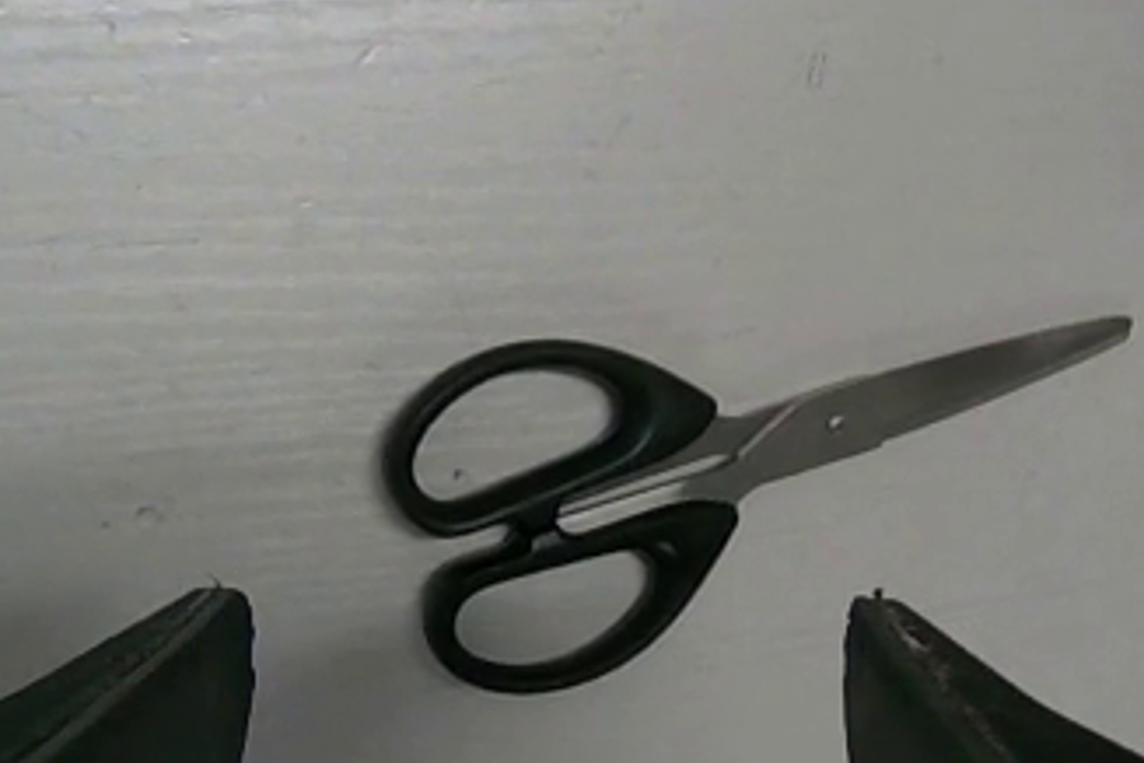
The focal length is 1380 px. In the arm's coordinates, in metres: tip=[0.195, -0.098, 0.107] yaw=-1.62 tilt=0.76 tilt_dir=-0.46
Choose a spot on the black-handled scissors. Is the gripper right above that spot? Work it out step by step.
Black-handled scissors: pixel (666, 442)
Going straight down, the gripper lands at: (362, 464)
Gap right in the picture ≈ 0.055 m
Gap up in the picture ≈ 0.001 m
Picture right, in the arm's axes = (cos(yaw), sin(yaw)) = (cos(-1.62), sin(-1.62)) = (-0.049, -0.999)
Picture up, in the arm's axes = (-sin(yaw), cos(yaw)) = (0.999, -0.049)
Move = gap right × picture right + gap up × picture up = 0.055 × (-0.049, -0.999) + 0.001 × (0.999, -0.049) = (-0.002, -0.055) m
Target = tip + move = (0.195, -0.098) + (-0.002, -0.055) = (0.193, -0.153) m
Distance to move = √((-0.002)² + (-0.055)²) = 0.055 m
Lined up (within 0.02 m)? 0.055 ≥ 0.02, so no
